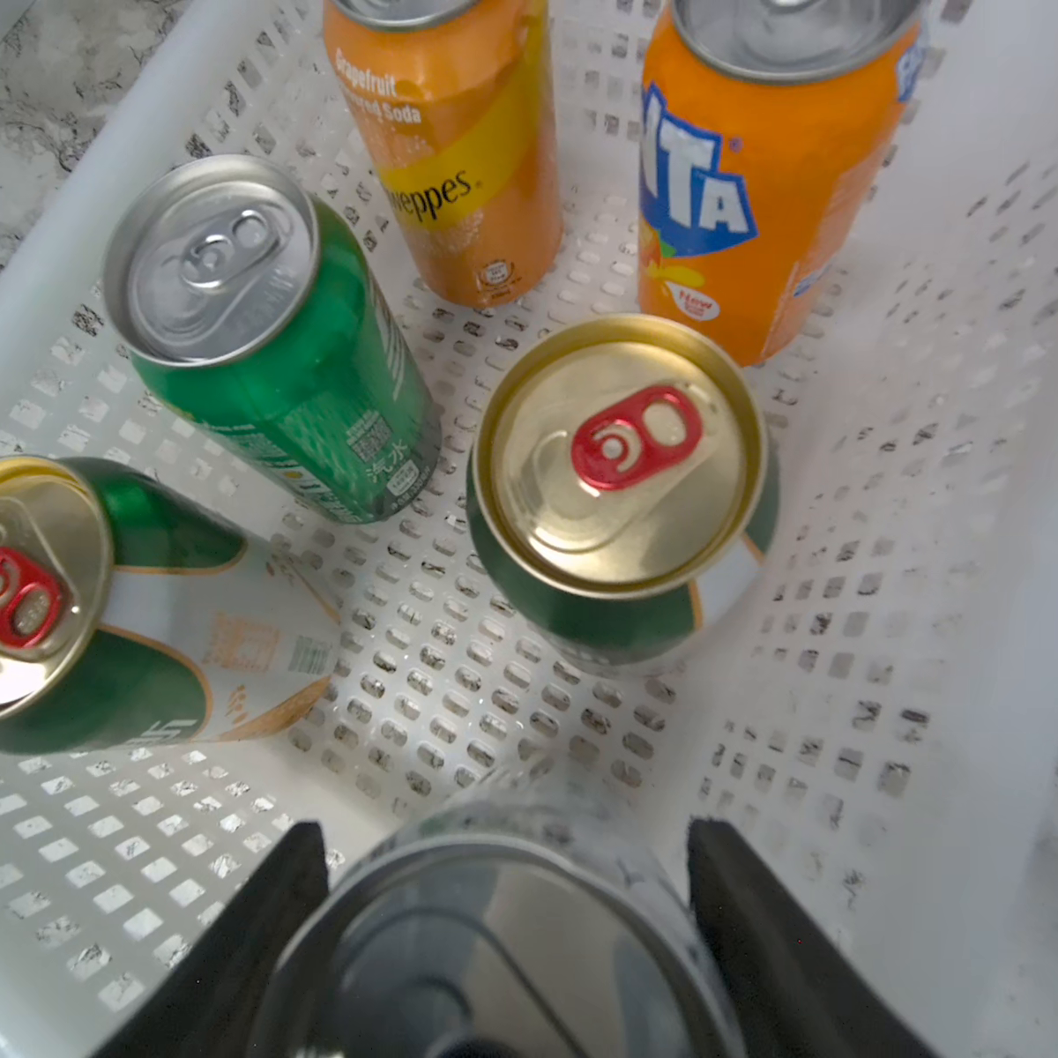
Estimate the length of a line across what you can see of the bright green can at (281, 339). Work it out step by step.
Physical size: about 5.6 cm
Opposite edges: (208, 428), (359, 247)
Size in pixels = sqrt((359 - 208)^2 + (428 - 247)^2) = 236 px
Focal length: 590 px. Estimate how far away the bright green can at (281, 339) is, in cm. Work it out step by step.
Distance = focal length * physical size / size in pixels = 590 * 5.6 / 236 = 14.0 cm
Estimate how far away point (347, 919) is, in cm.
7.0
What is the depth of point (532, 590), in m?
0.11
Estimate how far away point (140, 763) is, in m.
0.20
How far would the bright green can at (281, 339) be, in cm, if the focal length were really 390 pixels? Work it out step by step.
Distance = focal length * physical size / size in pixels = 390 * 5.6 / 236 = 9.3 cm
